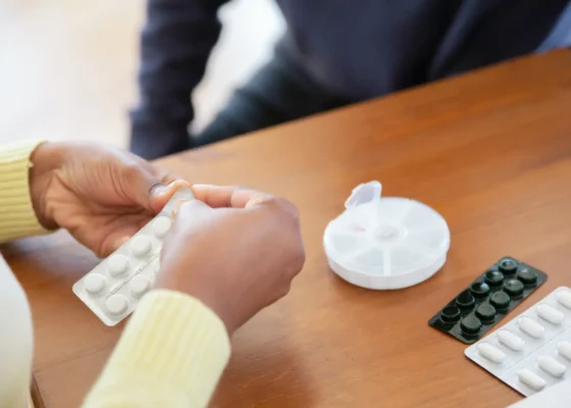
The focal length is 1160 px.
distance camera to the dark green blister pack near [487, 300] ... 78 cm
